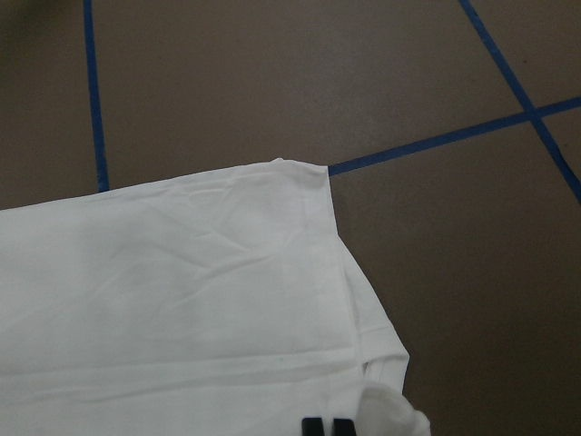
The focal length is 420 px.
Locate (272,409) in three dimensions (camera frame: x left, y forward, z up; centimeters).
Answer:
(1.3, 29.9, -13.7)

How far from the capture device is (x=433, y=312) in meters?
0.318

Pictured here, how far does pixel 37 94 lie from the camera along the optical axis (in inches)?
17.49

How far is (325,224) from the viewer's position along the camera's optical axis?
0.352 m

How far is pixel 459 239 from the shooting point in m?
0.339

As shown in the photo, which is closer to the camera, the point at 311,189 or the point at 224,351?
the point at 224,351

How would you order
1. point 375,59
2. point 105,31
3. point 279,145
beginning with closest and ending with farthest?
point 279,145
point 375,59
point 105,31

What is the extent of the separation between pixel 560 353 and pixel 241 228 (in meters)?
0.258

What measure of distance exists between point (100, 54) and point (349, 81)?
0.899 ft

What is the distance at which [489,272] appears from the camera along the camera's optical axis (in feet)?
1.071

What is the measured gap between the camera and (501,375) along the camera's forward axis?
0.297m

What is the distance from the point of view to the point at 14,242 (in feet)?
1.220

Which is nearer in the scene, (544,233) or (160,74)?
(544,233)

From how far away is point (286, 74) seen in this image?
1.390 feet

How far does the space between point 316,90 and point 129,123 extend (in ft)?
0.617

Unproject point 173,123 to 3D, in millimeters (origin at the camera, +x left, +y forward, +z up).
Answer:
(115, 412, 91)

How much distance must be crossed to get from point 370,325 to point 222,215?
0.503ft

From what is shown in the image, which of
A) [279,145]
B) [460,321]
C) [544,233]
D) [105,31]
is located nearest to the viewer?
[460,321]

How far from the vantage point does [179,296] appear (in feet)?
1.108

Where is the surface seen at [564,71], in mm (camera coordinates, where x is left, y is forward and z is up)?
(-258, 395, 137)

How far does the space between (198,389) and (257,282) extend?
0.089m

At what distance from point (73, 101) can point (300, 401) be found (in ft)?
1.209
